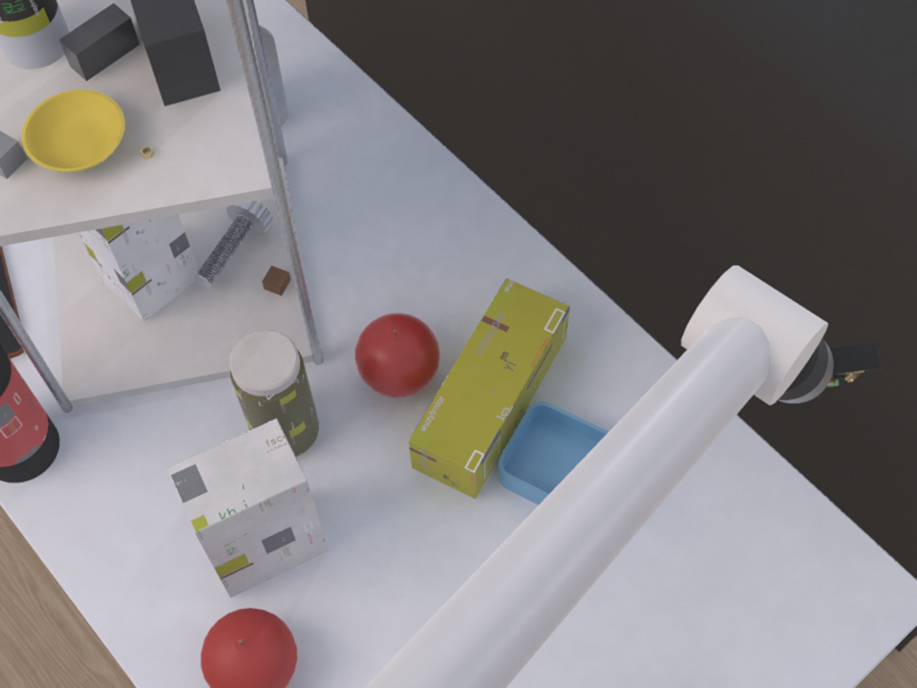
Question: What's the depth to the box at (250,507)? (in cm) No need to be exact.
Answer: 106 centimetres

Question: Does the spot at (101,127) appear deeper in the image than the block at (276,280)?
Answer: no

Question: Is the spot at (134,677) more in the foreground than the spot at (892,312)?
Answer: yes

Question: Check whether the distance from the camera to the spot at (690,398) is below 37 centimetres.
Answer: no

